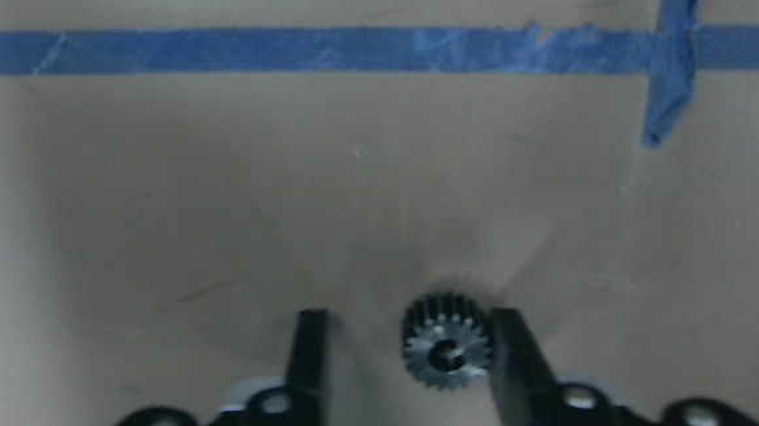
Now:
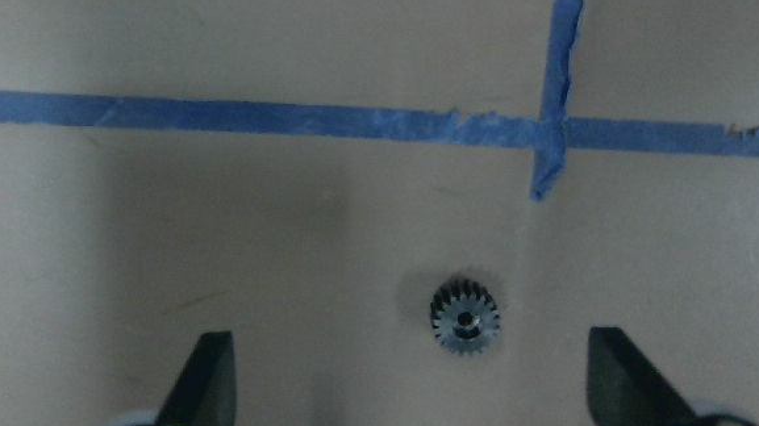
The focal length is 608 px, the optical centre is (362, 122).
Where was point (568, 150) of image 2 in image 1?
[699, 74]
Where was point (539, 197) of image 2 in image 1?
[656, 142]
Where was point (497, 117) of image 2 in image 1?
[595, 32]
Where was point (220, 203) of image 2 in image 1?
[212, 169]
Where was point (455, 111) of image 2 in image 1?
[533, 25]
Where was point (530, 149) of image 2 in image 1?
[643, 74]
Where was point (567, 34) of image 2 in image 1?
out of view
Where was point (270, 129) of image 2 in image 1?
[271, 65]
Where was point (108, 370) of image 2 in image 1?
[94, 380]
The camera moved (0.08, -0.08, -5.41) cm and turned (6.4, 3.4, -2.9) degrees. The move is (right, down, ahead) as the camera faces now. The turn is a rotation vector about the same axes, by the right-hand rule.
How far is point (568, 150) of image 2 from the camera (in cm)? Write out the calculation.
In image 1: (699, 74)
Lens distortion: small
Corrected for the turn = (699, 74) rotated by (-6.4, -3.4, 2.9) degrees = (653, 158)
Disparity in x = 653 − 568 = 85 px
Pixels from centre = 653 − 362 = 291 px
Depth = (focal length × move right − pixels from centre × move ahead) / disparity = (608 × 0.08 − 291 × (-5.41)) / 85 = (48.64 − (-1574.31)) / 85 = 1622.95 / 85 = 19.1 cm
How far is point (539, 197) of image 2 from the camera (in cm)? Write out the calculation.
In image 1: (656, 142)
Lens distortion: small
Corrected for the turn = (656, 142) rotated by (-6.4, -3.4, 2.9) degrees = (613, 223)
Disparity in x = 613 − 539 = 74 px
Pixels from centre = 613 − 362 = 251 px
Depth = (focal length × move right − pixels from centre × move ahead) / disparity = (608 × 0.08 − 251 × (-5.41)) / 74 = (48.64 − (-1357.91)) / 74 = 1406.55 / 74 = 19.0 cm
